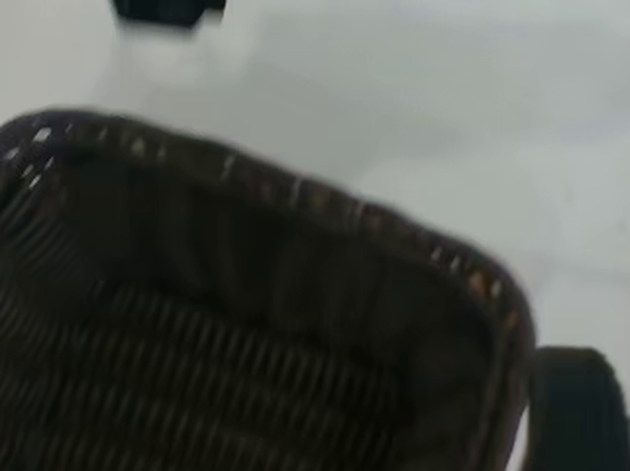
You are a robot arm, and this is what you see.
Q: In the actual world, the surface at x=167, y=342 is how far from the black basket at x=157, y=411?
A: 2.7 cm
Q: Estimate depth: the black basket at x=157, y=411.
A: 48.8 cm
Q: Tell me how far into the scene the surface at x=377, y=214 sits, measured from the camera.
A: 41.3 cm
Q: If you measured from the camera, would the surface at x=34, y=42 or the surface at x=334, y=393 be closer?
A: the surface at x=334, y=393
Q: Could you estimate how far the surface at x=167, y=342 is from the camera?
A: 49.5 cm
